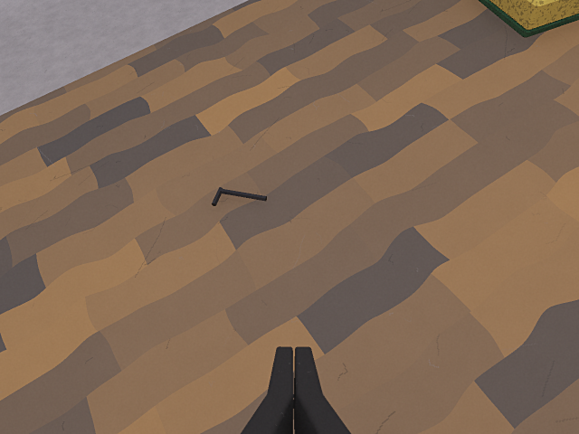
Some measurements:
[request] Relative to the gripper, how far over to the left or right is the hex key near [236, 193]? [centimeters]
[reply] 3.6 cm left
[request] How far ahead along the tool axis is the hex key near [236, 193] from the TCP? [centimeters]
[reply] 16.0 cm
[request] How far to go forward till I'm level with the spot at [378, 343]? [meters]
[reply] 0.075 m
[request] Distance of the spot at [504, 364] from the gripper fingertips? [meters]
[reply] 0.129 m
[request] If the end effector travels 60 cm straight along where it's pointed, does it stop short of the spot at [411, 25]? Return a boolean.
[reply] False
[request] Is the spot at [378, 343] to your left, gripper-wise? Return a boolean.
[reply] False
